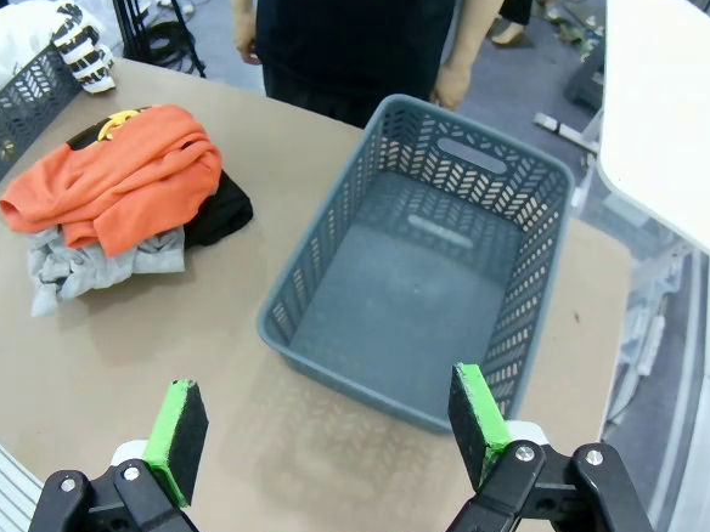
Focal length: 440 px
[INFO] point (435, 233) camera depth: 0.527 meters
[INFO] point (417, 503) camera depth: 0.403 meters
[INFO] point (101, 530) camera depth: 0.081 meters
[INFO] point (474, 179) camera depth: 0.511 meters
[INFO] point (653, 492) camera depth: 1.188 meters
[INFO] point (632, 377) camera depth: 1.349 meters
